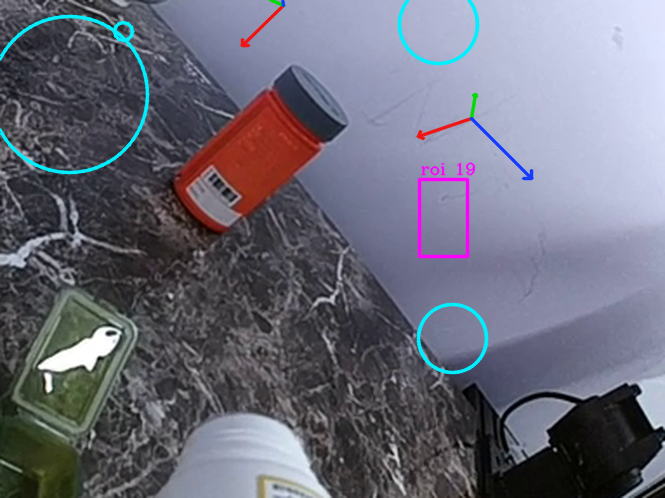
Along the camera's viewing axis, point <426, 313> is 70.8 cm out.
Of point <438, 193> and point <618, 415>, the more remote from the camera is point <438, 193>.
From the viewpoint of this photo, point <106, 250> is 26.9 cm away.
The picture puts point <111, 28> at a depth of 47.2 cm.
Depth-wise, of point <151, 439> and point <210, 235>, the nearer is point <151, 439>.
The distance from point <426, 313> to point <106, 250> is 49.7 cm.
